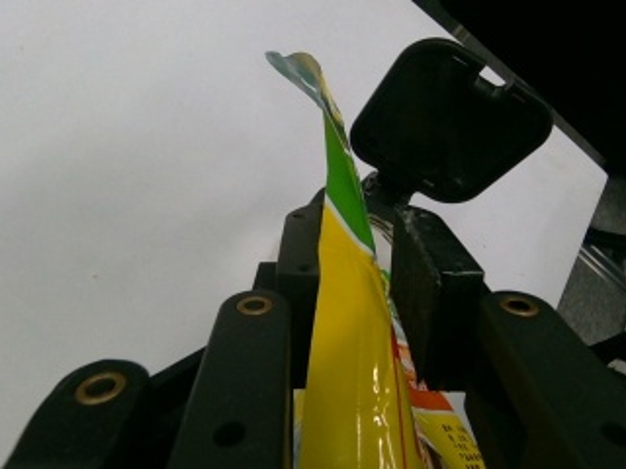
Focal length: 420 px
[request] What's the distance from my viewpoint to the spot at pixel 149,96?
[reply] Its depth is about 28.9 cm.
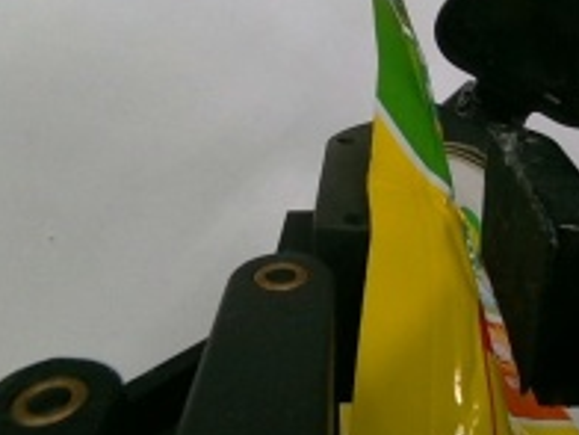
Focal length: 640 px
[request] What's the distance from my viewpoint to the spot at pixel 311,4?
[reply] Its depth is about 31.1 cm.
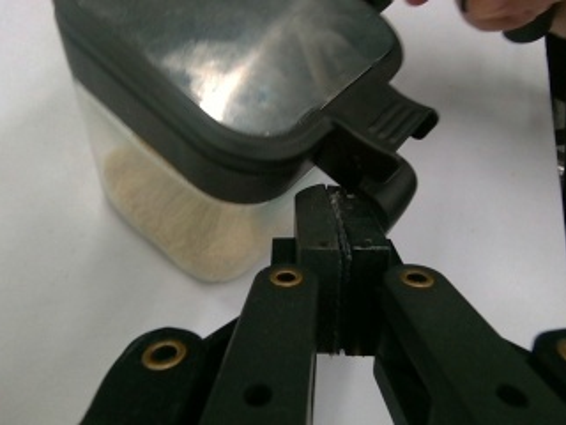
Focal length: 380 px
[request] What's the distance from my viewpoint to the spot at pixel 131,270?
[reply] Its depth is about 14.7 cm.
